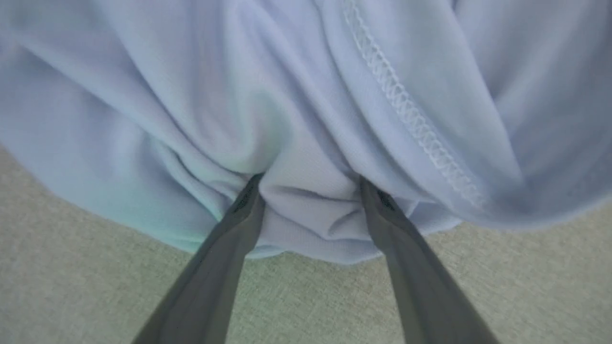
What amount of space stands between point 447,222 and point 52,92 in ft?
0.54

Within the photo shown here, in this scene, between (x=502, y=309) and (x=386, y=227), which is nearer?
(x=386, y=227)

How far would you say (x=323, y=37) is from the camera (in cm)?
8.3

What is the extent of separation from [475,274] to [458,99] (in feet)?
0.26

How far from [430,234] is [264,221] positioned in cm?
7.3

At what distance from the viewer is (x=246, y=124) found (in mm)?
86

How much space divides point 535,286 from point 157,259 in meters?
0.17

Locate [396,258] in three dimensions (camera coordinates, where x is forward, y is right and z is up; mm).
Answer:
(69, 27, -29)

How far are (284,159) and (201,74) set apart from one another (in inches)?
1.74

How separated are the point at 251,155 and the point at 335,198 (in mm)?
39

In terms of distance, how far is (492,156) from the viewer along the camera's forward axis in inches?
3.31

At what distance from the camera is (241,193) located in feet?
0.29

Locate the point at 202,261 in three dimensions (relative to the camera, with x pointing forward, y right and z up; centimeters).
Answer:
(6.4, -2.9, -2.8)

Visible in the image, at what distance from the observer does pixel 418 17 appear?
0.08 metres

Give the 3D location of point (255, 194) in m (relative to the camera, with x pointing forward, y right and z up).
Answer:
(0.089, -0.019, -0.012)

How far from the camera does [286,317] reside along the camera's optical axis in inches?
4.04

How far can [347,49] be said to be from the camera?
0.08 m

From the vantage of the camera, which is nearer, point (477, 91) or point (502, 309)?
point (477, 91)

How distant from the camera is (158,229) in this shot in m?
0.10

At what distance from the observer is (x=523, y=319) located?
0.334 feet
